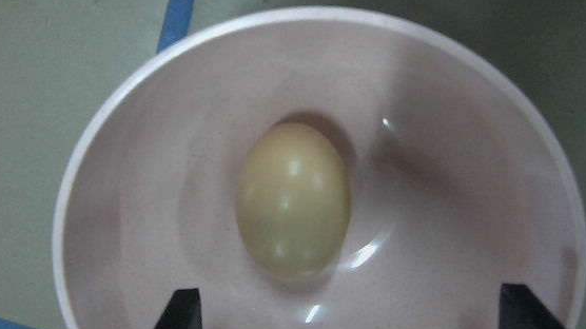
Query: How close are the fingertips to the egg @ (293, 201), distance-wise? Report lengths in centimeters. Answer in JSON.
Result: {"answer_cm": 3.6}
